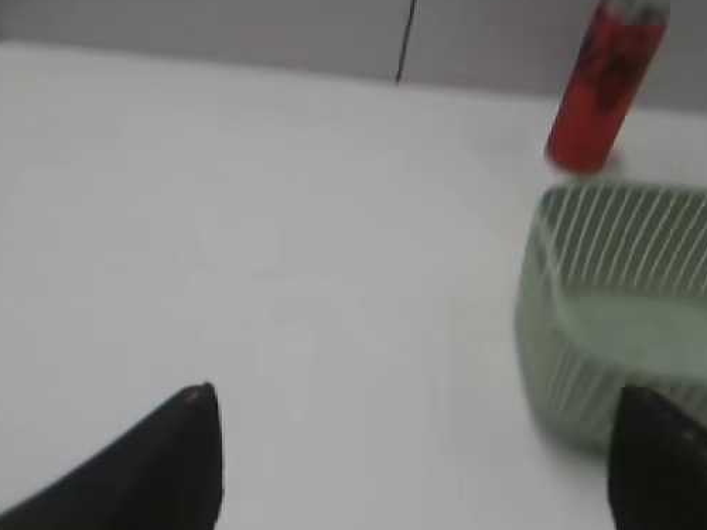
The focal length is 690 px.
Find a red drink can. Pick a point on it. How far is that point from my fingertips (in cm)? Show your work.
Where the fingertips would meet: pixel (415, 442), depth ≈ 12.0 cm
Red drink can: pixel (603, 79), depth ≈ 60.2 cm
Forward = object depth - fingertip depth = 60.2 - 12.0 = 48.2 cm
Right of the fingertips ≈ 17.1 cm
Down from the fingertips ≈ -18.4 cm
Distance = √(forward² + right² + down²) = √(48.2² + 17.1² + (-18.4)²) = 54.4 cm
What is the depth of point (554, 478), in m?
0.42
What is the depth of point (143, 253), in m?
0.51
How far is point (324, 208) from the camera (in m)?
0.58
